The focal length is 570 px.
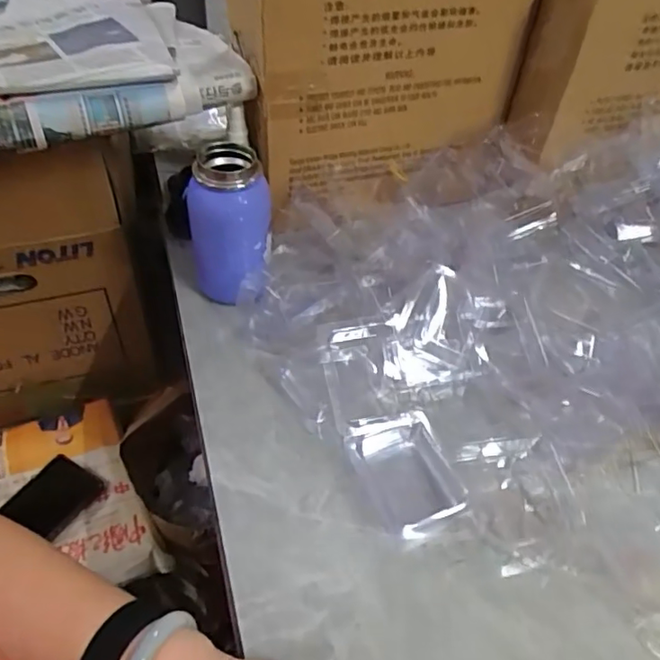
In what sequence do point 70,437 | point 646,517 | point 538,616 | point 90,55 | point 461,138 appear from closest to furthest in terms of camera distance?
point 538,616 < point 646,517 < point 90,55 < point 461,138 < point 70,437

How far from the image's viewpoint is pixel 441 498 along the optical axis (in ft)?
1.417

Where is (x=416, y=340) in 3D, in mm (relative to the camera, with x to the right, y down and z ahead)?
(78, 9, 511)

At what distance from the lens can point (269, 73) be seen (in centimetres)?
53.1

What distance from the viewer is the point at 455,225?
59.8 centimetres

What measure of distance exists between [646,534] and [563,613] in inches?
3.92

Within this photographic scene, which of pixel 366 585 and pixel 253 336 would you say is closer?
pixel 366 585

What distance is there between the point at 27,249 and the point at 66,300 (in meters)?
0.088

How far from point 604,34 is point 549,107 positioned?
0.077m

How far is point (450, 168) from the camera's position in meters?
0.666

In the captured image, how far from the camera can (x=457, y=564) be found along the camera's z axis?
0.404m

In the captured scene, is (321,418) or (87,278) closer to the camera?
(321,418)

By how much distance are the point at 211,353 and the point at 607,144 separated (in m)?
0.457

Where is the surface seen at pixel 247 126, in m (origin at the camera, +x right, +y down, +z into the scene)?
(-0.085, -0.211, 0.591)

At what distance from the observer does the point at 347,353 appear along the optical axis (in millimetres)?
511

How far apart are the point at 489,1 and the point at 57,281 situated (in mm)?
564

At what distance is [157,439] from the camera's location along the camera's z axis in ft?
2.760

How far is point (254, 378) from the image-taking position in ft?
1.666

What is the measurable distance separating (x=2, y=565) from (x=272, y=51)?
1.489 feet

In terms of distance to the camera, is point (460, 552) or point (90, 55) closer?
point (460, 552)

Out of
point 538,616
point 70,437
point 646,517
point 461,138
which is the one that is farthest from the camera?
point 70,437

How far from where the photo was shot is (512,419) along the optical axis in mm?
501

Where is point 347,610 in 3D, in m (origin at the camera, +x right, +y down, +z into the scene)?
(0.012, 0.186, 0.379)
